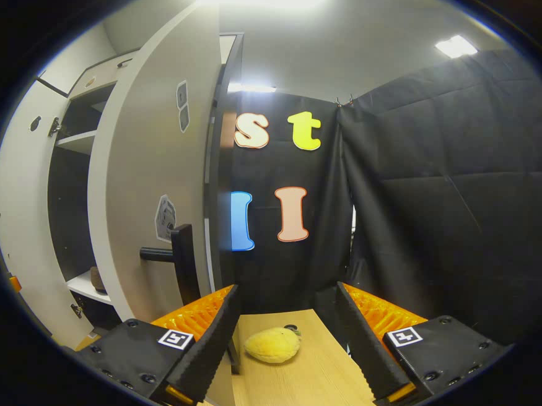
I want the one farther from the camera, the surface at (350, 125) or the surface at (373, 330).
surface at (350, 125)
Report the point-to-point distance between the surface at (305, 244) and the surface at (414, 99). Use centimetres. Leave out the unit.
98.3
How much distance separates the camera from the surface at (305, 244) in centimetres? Leave out the unit.
102.7
What distance is the surface at (209, 259) from the camera at in centimetres? Leave out the unit.
31.2
Which is further into the scene, the surface at (306, 335) or the surface at (290, 218)?
surface at (290, 218)
What's the depth of the surface at (414, 99) in this frame in centimetres? Leave out the unit.
56.2
